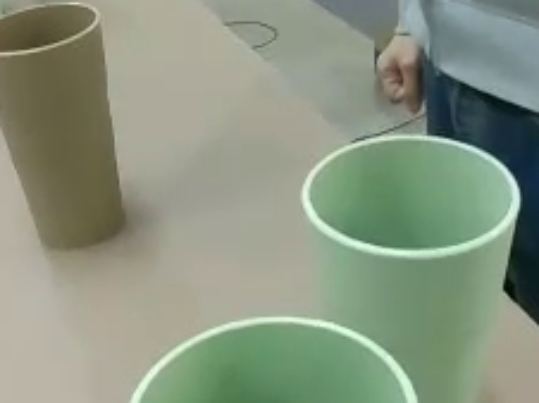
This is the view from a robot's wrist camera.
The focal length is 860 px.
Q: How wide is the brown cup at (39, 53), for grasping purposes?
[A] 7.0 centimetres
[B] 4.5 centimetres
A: A
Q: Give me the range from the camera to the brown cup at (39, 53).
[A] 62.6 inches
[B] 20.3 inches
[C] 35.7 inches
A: B
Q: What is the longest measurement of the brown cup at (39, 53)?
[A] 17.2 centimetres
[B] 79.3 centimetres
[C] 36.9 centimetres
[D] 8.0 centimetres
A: A
